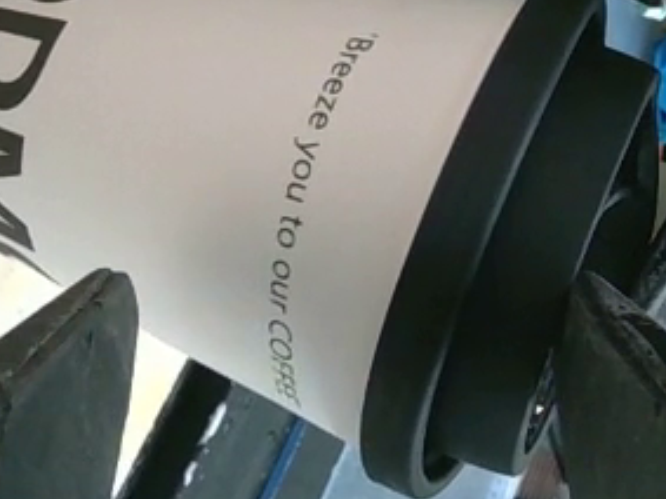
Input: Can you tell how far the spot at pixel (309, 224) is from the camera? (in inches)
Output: 5.7in.
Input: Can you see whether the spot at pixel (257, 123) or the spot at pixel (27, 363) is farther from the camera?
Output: The spot at pixel (257, 123).
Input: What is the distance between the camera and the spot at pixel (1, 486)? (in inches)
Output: 3.7in.
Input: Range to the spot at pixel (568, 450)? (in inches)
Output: 5.3in.
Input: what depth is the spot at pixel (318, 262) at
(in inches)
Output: 5.7in.
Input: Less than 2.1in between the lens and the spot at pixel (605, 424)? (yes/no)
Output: No.
